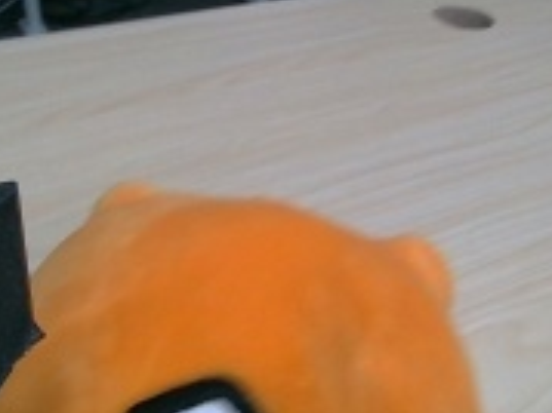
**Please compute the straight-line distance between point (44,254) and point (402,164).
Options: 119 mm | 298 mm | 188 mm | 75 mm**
188 mm

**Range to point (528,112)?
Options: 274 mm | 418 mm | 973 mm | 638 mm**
418 mm

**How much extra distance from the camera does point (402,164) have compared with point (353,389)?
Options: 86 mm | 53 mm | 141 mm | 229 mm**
229 mm

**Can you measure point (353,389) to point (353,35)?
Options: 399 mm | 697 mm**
399 mm

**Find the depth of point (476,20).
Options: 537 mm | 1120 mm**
537 mm

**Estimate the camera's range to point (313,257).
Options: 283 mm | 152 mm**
152 mm

